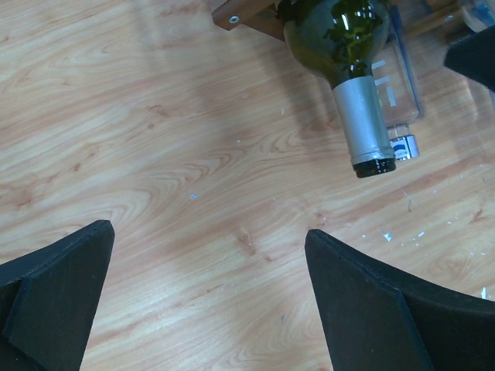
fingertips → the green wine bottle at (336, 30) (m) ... 0.171
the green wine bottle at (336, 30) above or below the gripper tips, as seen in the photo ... above
